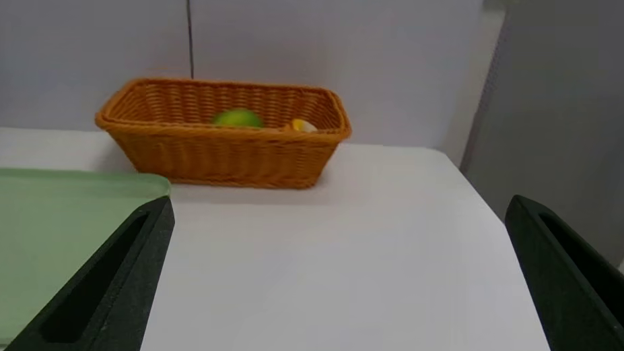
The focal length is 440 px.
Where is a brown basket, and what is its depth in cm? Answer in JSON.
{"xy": [283, 152], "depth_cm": 50.2}
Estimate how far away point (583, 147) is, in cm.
86.1
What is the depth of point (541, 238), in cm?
10.1
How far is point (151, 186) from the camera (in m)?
0.52
